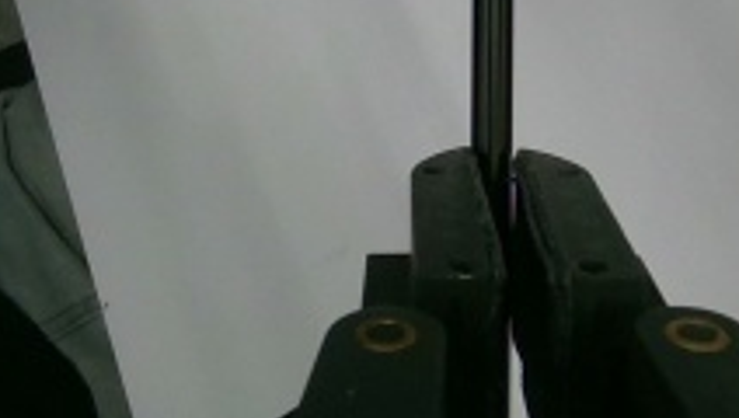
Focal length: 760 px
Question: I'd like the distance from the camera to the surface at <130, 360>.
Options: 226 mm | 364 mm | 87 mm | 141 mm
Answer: 226 mm

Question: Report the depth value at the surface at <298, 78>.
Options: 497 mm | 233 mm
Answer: 233 mm

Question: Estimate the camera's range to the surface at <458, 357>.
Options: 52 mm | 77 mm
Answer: 77 mm

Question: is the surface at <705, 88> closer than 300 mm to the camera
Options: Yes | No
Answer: Yes

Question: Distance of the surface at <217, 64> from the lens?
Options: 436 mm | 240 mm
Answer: 240 mm

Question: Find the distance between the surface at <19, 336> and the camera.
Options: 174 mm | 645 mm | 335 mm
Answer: 335 mm

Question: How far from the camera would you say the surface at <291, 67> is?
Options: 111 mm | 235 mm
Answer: 235 mm

